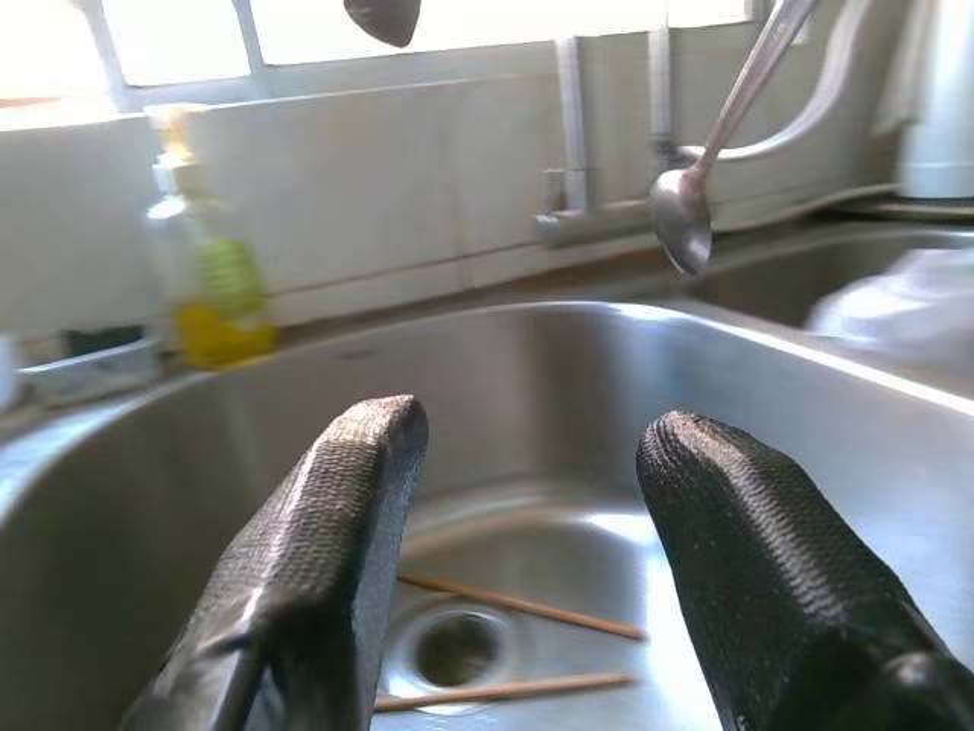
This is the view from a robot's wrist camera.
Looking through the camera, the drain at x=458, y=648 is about 44 cm away.
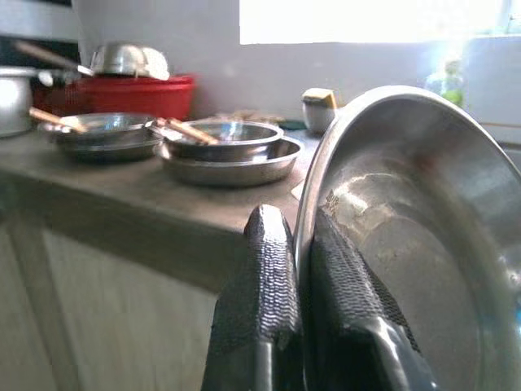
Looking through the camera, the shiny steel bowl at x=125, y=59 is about 72 cm away.
